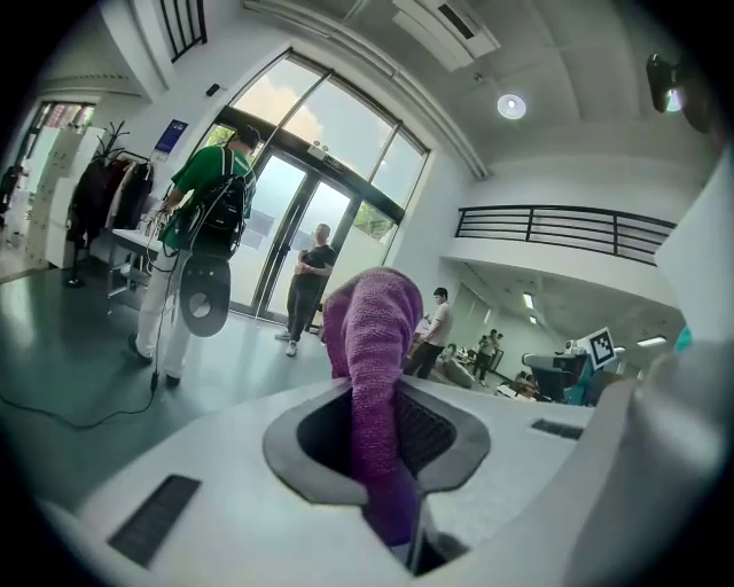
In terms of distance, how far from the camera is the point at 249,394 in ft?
3.498

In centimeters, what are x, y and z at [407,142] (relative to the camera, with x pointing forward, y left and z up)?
(288.5, -79.5, 304.8)

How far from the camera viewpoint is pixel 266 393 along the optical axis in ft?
3.860

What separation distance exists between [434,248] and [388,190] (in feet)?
4.806

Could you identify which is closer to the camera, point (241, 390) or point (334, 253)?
point (241, 390)

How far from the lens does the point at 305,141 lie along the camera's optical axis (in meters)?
1.990

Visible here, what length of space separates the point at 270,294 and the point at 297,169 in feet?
6.210

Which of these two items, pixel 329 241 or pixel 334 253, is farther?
pixel 329 241

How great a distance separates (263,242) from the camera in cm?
217.0

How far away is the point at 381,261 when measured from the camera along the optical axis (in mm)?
3248

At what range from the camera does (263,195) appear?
2.000 m

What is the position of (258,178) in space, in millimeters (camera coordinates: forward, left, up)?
(1896, 1516, 1544)

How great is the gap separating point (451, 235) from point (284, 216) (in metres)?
3.329

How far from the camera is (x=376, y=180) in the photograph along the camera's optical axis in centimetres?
279.0

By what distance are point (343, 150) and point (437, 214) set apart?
2158mm

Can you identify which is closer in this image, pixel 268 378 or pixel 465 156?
pixel 268 378

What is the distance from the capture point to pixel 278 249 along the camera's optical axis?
7.523 feet

